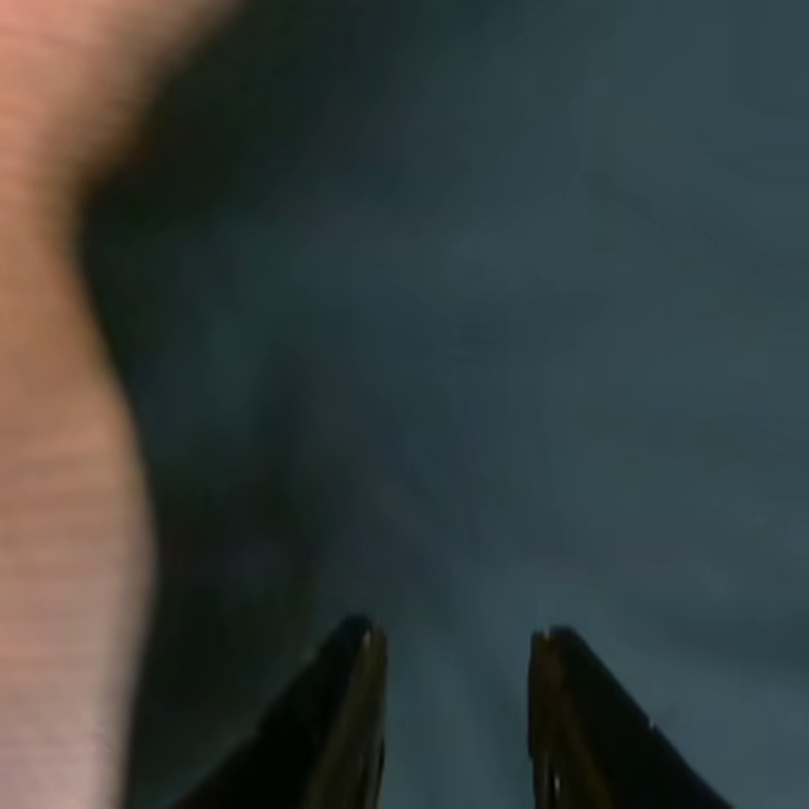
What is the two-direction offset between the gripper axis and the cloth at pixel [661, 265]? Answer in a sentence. To center the cloth at pixel [661, 265] on the tool axis, the gripper moves 47 mm to the right and 16 mm up.
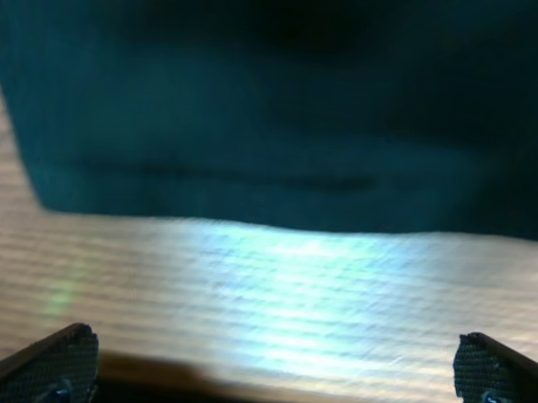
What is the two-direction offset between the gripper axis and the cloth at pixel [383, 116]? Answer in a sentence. To center the cloth at pixel [383, 116] on the tool axis, the gripper moves 28 mm to the right and 51 mm up.
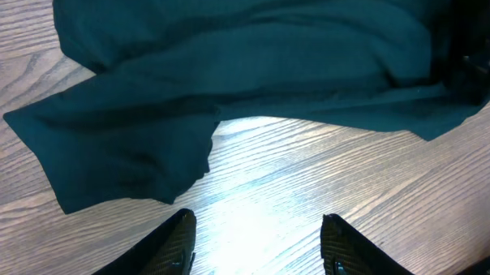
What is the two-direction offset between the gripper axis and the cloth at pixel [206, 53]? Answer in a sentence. To center the cloth at pixel [206, 53] on the tool axis, the gripper moves 54 mm to the left and 24 mm up.
